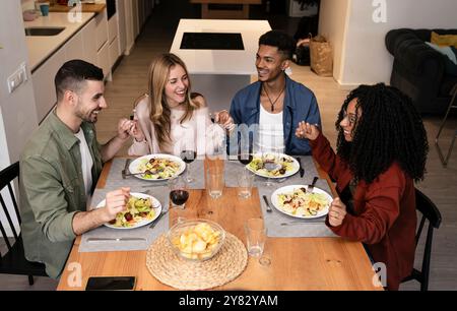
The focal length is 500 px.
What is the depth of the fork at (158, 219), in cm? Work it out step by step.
Endpoints: (166, 210), (150, 228)
True size ≈ 9.7 cm
Apparent size = √((166 - 150)² + (228 - 210)²) = 24 px
Depth = focal length × true size / apparent size = 500 × 9.7 / 24 = 202.1 cm
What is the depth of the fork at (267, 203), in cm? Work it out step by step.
Endpoints: (263, 194), (270, 212)
True size ≈ 7.9 cm
Apparent size = √((270 - 263)² + (212 - 194)²) = 19 px
Depth = focal length × true size / apparent size = 500 × 7.9 / 19 = 207.9 cm
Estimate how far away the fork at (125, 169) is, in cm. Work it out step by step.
Endpoints: (127, 158), (125, 178)
True size ≈ 9.5 cm
Apparent size = √((127 - 125)² + (178 - 158)²) = 20 px
Depth = focal length × true size / apparent size = 500 × 9.5 / 20 = 237.5 cm
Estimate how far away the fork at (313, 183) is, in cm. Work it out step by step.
Endpoints: (316, 176), (308, 192)
True size ≈ 7.7 cm
Apparent size = √((316 - 308)² + (192 - 176)²) = 18 px
Depth = focal length × true size / apparent size = 500 × 7.7 / 18 = 213.9 cm
